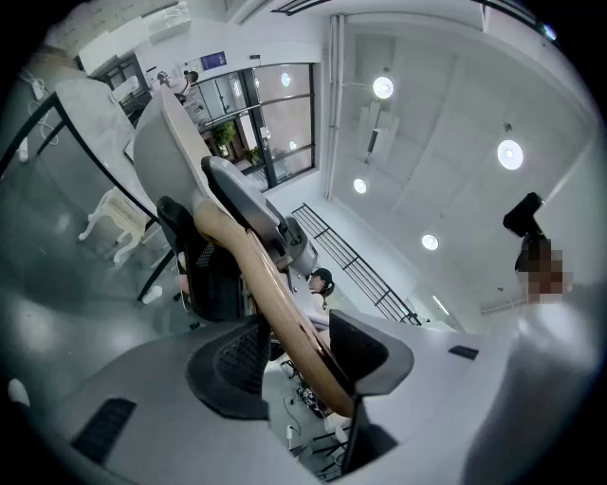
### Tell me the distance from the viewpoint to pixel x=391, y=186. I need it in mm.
3584

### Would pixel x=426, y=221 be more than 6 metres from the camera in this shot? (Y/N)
N

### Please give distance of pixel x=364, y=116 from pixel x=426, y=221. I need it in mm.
3214

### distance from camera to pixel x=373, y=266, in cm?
402.3

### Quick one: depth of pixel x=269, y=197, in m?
4.241

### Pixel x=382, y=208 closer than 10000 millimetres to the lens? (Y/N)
Y

